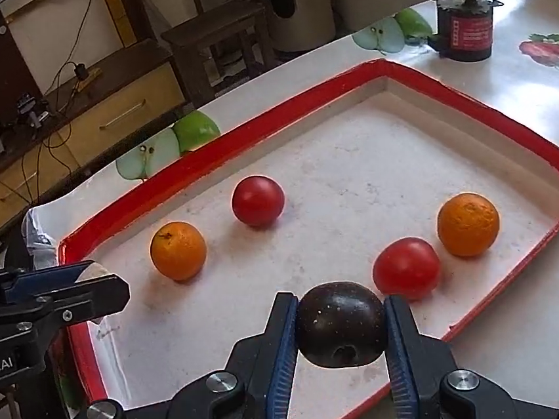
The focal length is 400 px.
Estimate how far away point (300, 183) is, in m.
0.280
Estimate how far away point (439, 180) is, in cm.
26.3
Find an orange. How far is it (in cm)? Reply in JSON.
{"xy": [467, 221], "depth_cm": 20.4}
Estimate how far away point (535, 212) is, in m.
0.234
